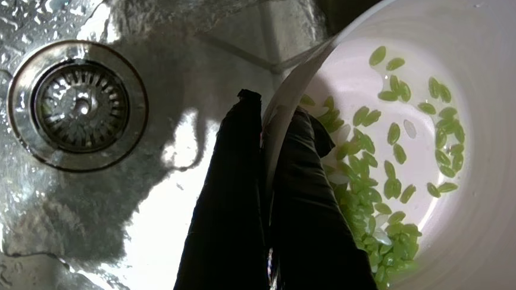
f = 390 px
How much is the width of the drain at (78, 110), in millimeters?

119 mm

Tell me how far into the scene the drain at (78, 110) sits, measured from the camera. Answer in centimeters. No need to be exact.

35 cm

